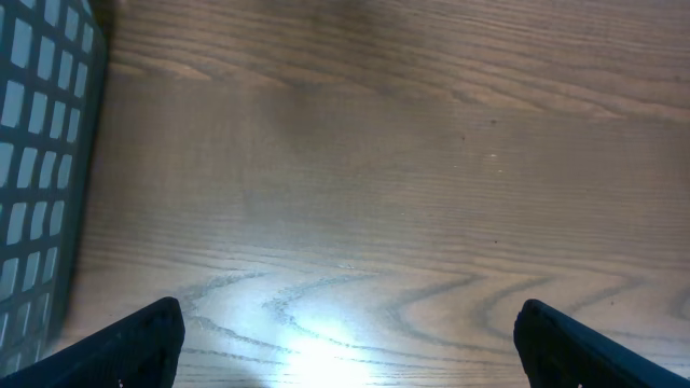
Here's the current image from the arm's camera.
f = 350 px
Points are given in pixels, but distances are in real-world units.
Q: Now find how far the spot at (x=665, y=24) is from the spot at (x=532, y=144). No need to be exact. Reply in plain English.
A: 22cm or so.
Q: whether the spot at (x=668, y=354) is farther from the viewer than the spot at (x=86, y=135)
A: Yes
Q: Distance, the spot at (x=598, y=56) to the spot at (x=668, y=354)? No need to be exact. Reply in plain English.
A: I'd say 35cm.
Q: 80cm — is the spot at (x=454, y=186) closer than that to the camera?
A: Yes
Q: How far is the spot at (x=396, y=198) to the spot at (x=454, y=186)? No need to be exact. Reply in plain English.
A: Close to 6cm.
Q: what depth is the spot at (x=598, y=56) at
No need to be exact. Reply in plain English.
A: Maybe 39cm.
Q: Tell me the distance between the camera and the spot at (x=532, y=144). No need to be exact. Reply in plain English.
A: About 38cm.
